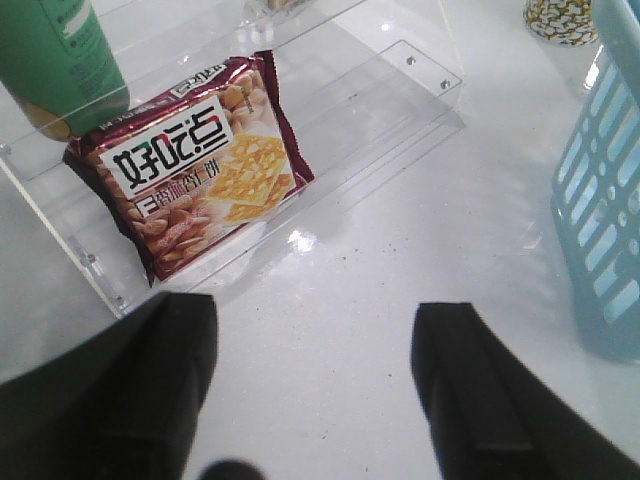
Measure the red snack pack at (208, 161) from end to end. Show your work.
True size ~ 13.7 cm
Opposite edges: (111, 213), (286, 120)
Size in the image = sqrt((286 - 111)**2 + (213 - 120)**2) = 198 px
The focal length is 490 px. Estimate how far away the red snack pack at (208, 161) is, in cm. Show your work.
Depth = focal length * true size / size in the image = 490 * 13.7 / 198 = 33.9 cm
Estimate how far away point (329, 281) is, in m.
0.373
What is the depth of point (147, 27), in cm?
53.7
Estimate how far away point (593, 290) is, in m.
0.341
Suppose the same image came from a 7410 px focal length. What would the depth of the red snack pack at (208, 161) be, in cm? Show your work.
Depth = focal length * true size / size in the image = 7410 * 13.7 / 198 = 512.7 cm
